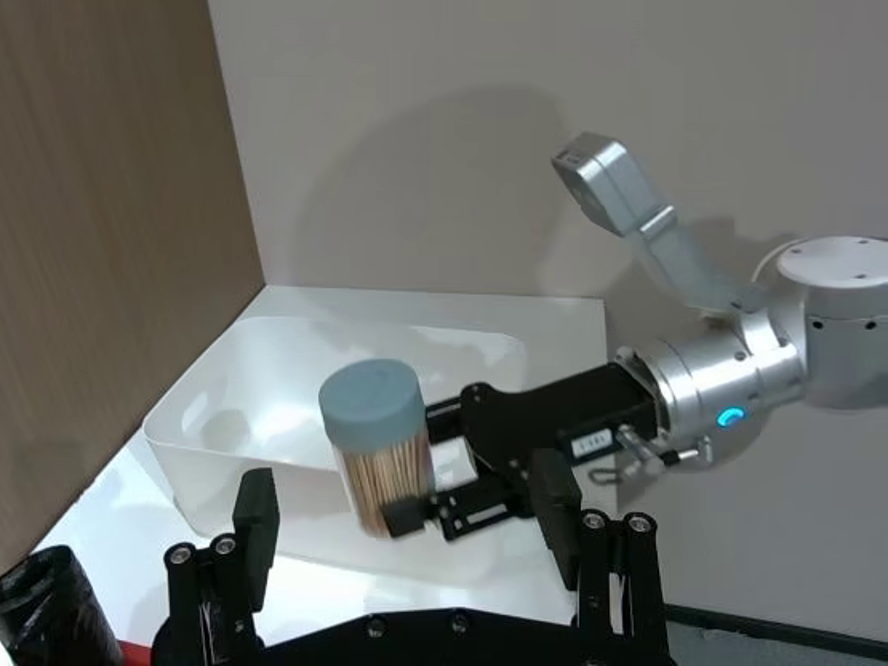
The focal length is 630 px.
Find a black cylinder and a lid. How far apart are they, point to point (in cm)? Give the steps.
Black cylinder: at (44, 610), depth: about 32.3 cm
Lid: at (370, 401), depth: about 29.5 cm
Offset across the image: about 20.5 cm
Depth offset = 32.3 - 29.5 = 2.8 cm
Total distance = sqrt(offset across the image^2 + depth offset^2) = sqrt(20.5^2 + 2.8^2) = 20.7 cm
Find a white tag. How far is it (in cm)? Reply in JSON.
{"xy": [597, 441], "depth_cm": 31.8}
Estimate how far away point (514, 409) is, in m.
0.339
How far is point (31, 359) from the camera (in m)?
0.555
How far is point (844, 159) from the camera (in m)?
0.692
